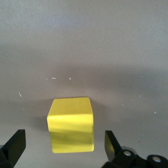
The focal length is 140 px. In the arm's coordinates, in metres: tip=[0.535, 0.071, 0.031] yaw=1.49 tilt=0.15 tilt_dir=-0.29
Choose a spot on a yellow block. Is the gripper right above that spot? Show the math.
Yellow block: pixel (71, 127)
Spot straight below the gripper: (66, 133)
Offset right in the picture ~ 0.008 m
Offset up in the picture ~ 0.019 m
Picture right, in the arm's axes = (cos(yaw), sin(yaw)) = (cos(1.49), sin(1.49)) = (0.081, 0.997)
Picture up, in the arm's axes = (-sin(yaw), cos(yaw)) = (-0.997, 0.081)
Move = offset right * picture right + offset up * picture up = 0.008 * (0.081, 0.997) + 0.019 * (-0.997, 0.081) = (-0.018, 0.010) m
Goal = tip + move = (0.535, 0.071) + (-0.018, 0.010) = (0.517, 0.081) m
Length of the move = sqrt((-0.018)**2 + 0.010**2) = 0.021 m
Lined up (within 0.02 m)? 0.021 >= 0.02, so no
